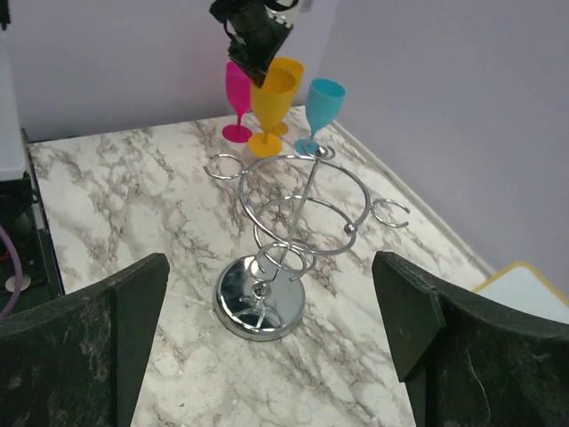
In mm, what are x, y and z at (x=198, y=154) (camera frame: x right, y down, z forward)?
(-193, -134, 772)

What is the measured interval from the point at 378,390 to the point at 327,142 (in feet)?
1.978

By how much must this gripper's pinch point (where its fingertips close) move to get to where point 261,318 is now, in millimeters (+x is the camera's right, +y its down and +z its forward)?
(-30, 135, 374)

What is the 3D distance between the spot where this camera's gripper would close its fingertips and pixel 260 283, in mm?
398

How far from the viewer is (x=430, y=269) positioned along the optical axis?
0.687 m

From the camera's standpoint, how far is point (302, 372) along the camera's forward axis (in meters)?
0.500

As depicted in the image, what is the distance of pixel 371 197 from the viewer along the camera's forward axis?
2.613 ft

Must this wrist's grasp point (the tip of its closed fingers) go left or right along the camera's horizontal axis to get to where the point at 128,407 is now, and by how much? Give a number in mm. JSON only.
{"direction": "left", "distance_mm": 43}

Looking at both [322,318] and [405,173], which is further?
[405,173]

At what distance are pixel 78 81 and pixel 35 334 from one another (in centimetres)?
78.5

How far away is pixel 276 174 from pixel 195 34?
0.352 metres

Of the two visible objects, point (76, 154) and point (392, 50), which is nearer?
point (76, 154)

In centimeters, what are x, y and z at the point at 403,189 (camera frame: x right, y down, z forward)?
(28.5, -6.4, 85.2)

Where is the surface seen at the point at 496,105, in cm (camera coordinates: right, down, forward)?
(39.3, -20.5, 64.7)

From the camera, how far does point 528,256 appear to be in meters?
0.671

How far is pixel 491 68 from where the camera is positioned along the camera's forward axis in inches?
25.09

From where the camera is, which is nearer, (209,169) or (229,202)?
(229,202)

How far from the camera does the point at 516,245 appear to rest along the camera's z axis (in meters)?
0.687

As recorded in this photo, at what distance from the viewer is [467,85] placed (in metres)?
0.682

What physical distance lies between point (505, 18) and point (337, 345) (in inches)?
24.44

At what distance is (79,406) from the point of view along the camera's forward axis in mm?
83

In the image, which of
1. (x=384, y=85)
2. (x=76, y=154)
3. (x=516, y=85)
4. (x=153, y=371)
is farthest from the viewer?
(x=384, y=85)

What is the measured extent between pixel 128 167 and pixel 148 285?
64.6 centimetres

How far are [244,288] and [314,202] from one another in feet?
0.898

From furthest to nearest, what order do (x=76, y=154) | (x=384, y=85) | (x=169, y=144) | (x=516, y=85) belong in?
(x=384, y=85), (x=169, y=144), (x=76, y=154), (x=516, y=85)

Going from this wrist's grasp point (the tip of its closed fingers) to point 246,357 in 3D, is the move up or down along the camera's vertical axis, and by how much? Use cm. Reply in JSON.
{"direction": "down", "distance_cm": 18.4}

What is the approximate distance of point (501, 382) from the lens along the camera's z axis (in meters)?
0.064
